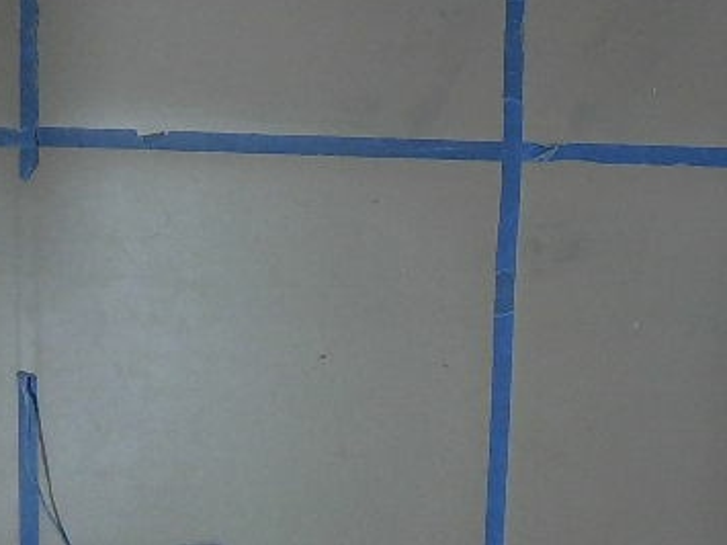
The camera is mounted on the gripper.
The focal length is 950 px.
Is distance camera to pixel (x=146, y=130) smaller than 37 centimetres? nope
Pixel (x=54, y=279) to pixel (x=564, y=359), how far? (Unit: cm) around 26.7 centimetres
Camera distance of pixel (x=261, y=492)? (Unit: cm) around 51.5 centimetres
I need to know if pixel (x=564, y=359) is closer than 100 centimetres to the camera. yep
What depth does the camera see pixel (x=725, y=253) at? (Unit: cm) around 47.8 centimetres
Where along the depth axis is pixel (x=48, y=128), counting from the camera? (Unit: cm) around 49.4 centimetres
Could you estimate how far pixel (x=248, y=533) is from the camera? (Unit: cm) around 51.9 centimetres
What is the direct line distance between pixel (x=48, y=128) and pixel (x=725, y=253)? (Unit: cm) around 35.2 centimetres
